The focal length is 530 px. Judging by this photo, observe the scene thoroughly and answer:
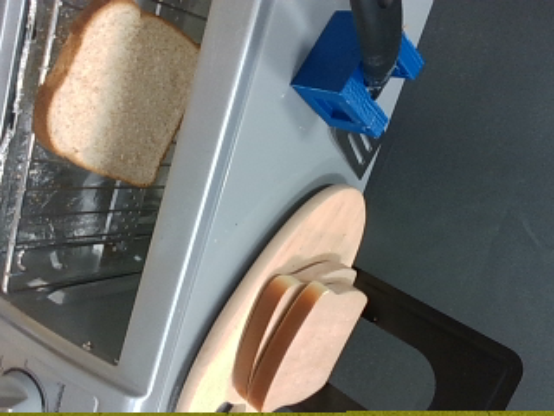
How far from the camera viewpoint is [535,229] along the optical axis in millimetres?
489

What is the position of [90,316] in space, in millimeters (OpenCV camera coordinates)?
(-127, 72, 348)

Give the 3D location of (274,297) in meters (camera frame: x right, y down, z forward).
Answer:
(-0.006, 0.053, 0.309)

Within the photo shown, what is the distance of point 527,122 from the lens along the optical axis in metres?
0.496

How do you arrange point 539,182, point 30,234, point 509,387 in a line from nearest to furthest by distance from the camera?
1. point 509,387
2. point 30,234
3. point 539,182

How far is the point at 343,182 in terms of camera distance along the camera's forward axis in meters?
0.387

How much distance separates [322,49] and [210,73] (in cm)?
6.4

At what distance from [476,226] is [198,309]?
0.321m

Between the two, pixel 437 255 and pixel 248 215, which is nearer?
pixel 248 215

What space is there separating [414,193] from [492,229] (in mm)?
85

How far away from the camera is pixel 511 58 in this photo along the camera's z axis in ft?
1.655

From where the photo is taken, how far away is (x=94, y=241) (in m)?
0.440

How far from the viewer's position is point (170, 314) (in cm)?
29.1

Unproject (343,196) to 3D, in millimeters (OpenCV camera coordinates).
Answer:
(39, -6, 354)

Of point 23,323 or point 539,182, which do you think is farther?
point 539,182

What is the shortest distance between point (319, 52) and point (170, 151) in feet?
0.471

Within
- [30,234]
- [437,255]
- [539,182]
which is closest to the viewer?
[30,234]

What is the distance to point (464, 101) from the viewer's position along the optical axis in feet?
1.735

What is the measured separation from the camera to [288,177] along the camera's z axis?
0.324 metres

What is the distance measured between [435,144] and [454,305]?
0.539 feet

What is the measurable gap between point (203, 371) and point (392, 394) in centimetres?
33.2

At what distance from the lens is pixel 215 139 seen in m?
0.266

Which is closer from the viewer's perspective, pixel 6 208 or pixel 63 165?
pixel 6 208
